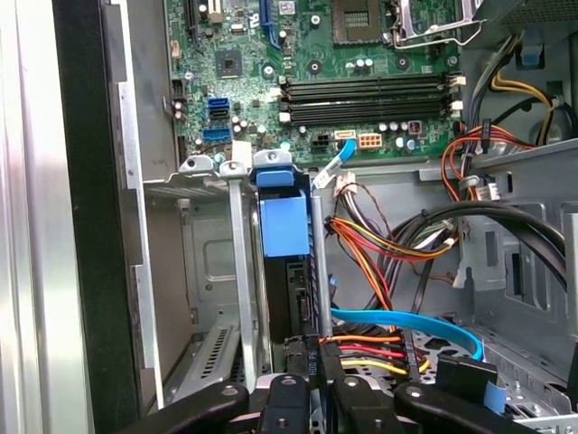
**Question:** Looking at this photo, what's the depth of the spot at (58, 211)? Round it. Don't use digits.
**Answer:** Thirty-two centimetres

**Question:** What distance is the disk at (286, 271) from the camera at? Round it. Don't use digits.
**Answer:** Seventeen centimetres

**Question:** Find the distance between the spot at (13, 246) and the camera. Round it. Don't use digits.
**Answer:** Thirty-two centimetres

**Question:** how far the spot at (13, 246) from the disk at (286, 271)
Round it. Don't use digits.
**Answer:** Twenty-nine centimetres

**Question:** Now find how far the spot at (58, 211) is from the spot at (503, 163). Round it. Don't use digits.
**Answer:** Thirty-seven centimetres

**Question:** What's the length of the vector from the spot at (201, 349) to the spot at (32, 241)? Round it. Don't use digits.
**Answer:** Nineteen centimetres

